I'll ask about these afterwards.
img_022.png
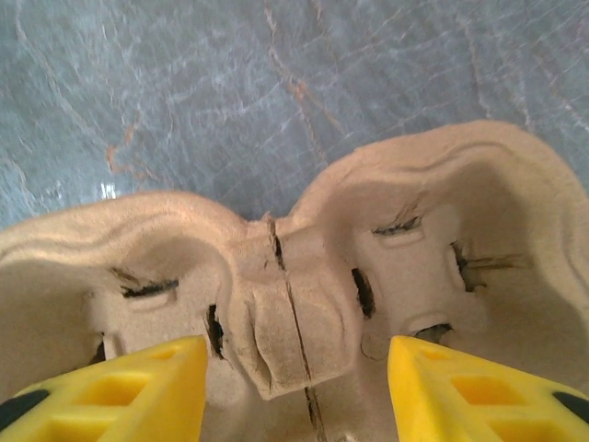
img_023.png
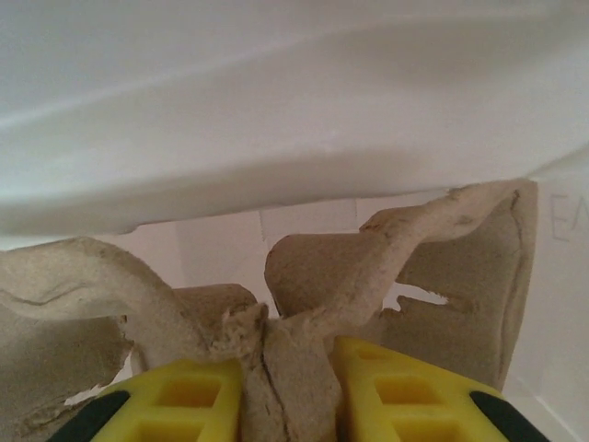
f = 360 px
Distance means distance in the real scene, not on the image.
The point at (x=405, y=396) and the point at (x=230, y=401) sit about 34 millimeters from each other.
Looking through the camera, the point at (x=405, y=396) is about 71 millimeters away.
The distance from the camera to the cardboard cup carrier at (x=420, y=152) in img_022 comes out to 120 millimeters.
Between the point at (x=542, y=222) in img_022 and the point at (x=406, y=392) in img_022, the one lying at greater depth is the point at (x=542, y=222) in img_022.
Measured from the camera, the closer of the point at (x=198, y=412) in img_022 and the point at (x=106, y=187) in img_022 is the point at (x=198, y=412) in img_022.
